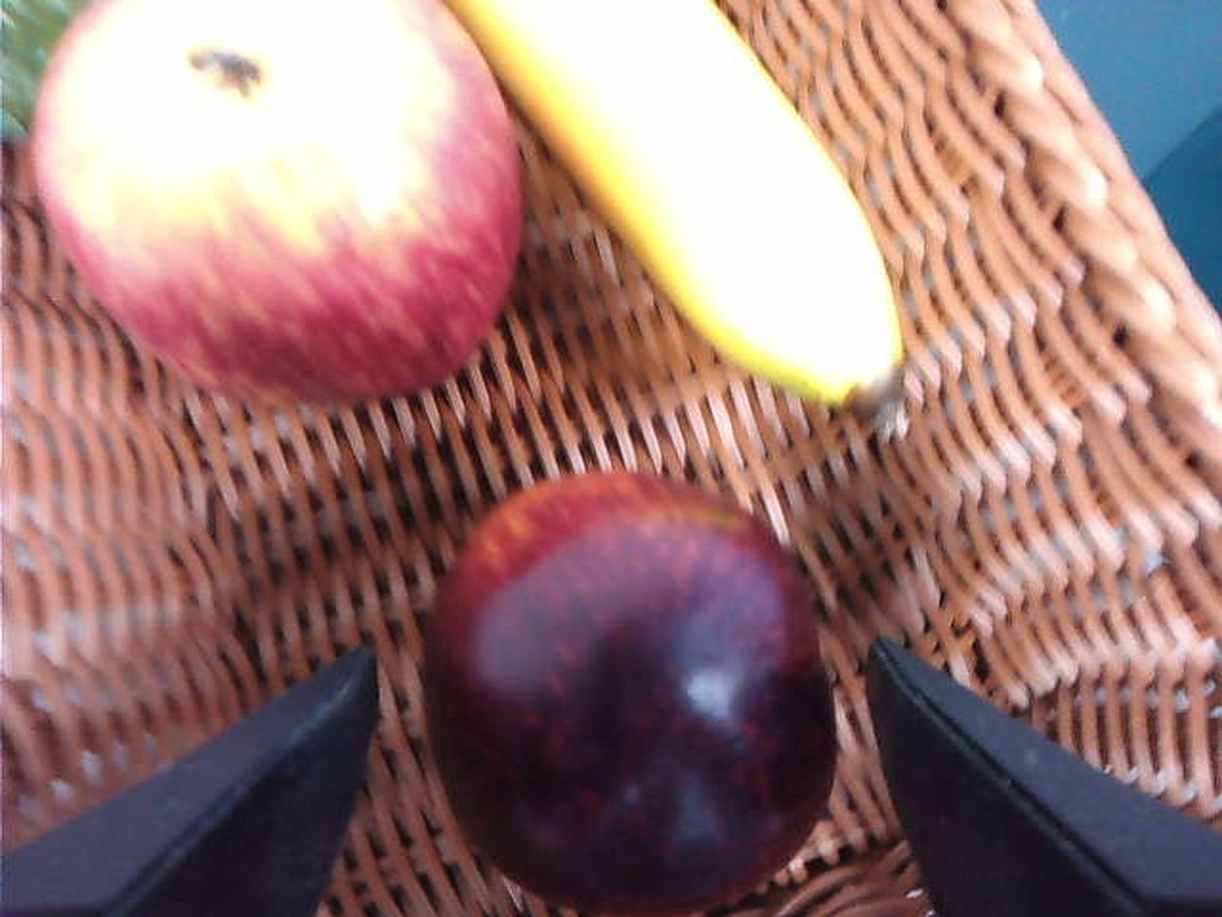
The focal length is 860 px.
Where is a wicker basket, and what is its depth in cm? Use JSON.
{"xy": [1070, 383], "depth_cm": 13.8}
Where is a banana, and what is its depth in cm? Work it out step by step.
Pixel: (707, 191)
Opposite edges: (633, 249), (801, 117)
Size in pixels = √((801 − 633)² + (249 − 117)²) = 214 px
Actual size ≈ 3.6 cm
Distance from the camera = focal length × actual size / size in pixels = 860 × 3.6 / 214 = 14.5 cm
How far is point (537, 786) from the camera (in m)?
0.108
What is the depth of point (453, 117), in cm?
12.4
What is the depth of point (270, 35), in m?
0.116
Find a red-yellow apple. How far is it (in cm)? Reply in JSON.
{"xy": [277, 182], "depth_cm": 11.4}
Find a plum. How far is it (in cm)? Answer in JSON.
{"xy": [631, 690], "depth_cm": 10.6}
